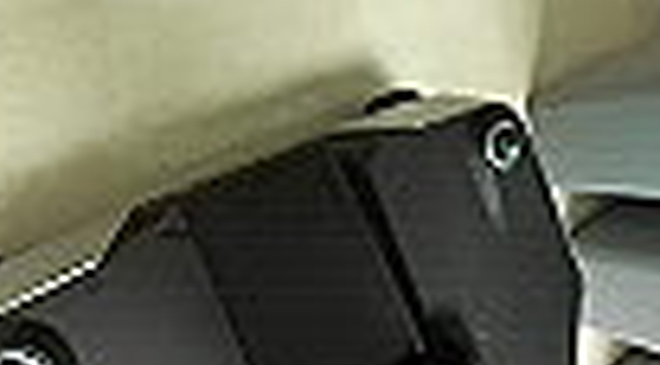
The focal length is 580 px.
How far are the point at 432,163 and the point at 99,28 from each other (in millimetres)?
455

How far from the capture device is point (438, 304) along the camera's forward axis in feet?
2.005

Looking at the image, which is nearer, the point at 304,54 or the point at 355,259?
the point at 355,259

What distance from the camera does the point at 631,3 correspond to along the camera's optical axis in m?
1.232

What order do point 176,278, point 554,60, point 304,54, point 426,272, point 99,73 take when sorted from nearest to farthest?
point 176,278, point 426,272, point 99,73, point 304,54, point 554,60

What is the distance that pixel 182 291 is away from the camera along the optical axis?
0.506 meters

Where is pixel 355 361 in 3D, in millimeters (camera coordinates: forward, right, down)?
(594, 26, 184)

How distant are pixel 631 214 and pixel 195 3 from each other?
887 mm

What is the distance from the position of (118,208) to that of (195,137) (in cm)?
13.8

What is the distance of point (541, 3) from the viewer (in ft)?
3.637

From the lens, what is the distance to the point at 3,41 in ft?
2.289

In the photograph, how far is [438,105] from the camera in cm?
70.3

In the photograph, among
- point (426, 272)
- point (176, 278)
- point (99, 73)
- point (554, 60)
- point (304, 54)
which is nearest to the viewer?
point (176, 278)

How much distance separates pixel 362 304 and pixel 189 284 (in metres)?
0.189

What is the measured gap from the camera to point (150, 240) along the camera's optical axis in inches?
19.73

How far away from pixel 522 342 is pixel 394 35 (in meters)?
0.528

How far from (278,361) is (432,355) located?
165 millimetres

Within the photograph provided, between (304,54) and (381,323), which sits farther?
(304,54)

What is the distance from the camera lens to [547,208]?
69.1cm

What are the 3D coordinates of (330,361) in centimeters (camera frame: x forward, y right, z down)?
(58.4, 0.0, 18.1)

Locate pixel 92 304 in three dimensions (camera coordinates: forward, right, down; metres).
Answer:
(0.477, -0.193, 0.100)

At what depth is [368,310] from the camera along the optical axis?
2.002ft
